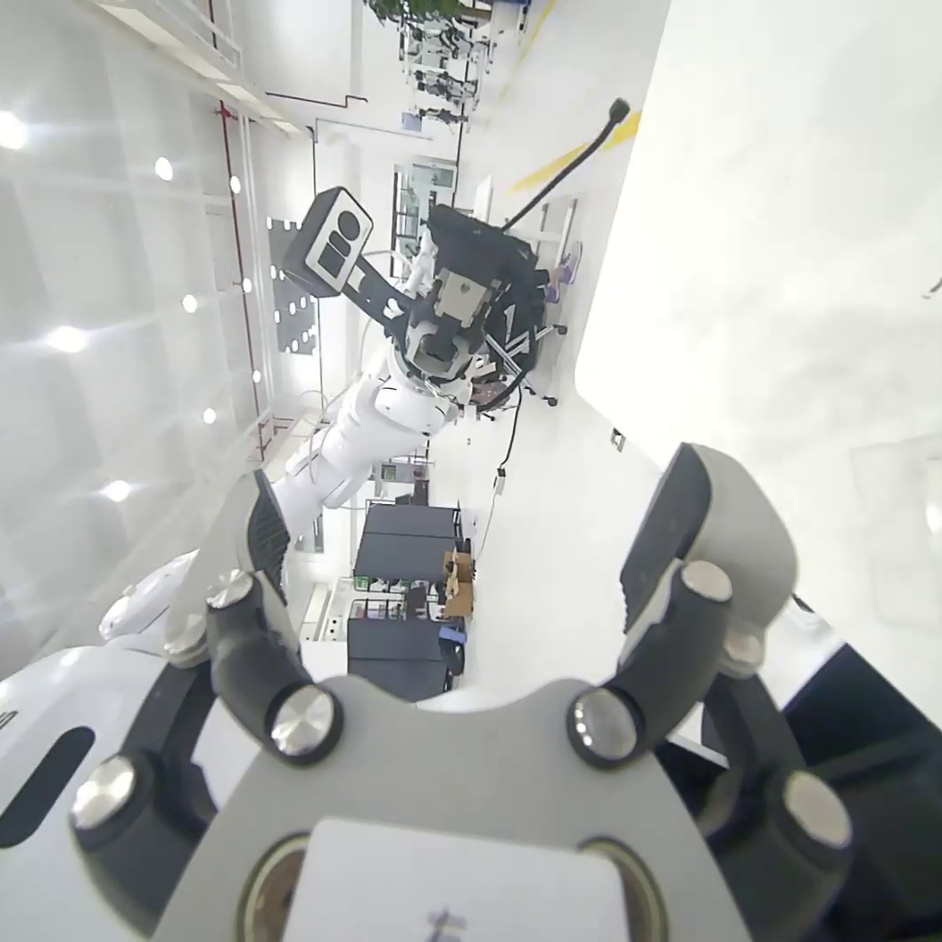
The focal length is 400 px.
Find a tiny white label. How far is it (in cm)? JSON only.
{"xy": [368, 881], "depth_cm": 4.4}
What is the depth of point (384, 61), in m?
5.805
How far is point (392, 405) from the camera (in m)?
0.388
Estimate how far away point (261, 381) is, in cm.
719.2
